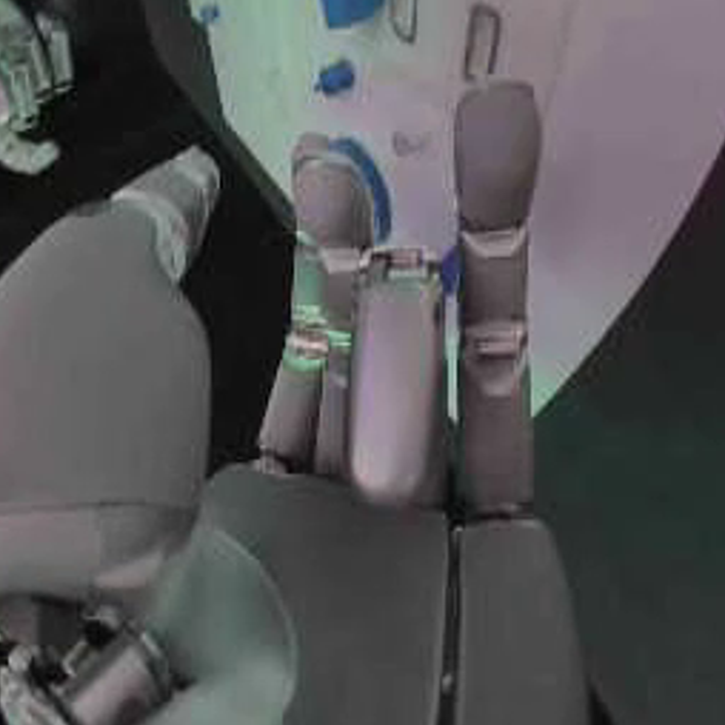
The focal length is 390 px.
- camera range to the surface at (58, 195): 745mm.
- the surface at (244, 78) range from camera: 297mm.
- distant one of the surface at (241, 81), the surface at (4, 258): The surface at (4, 258).
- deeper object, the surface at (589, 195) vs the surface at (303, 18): The surface at (303, 18).
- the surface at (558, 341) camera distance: 166mm.
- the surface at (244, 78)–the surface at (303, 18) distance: 140mm.
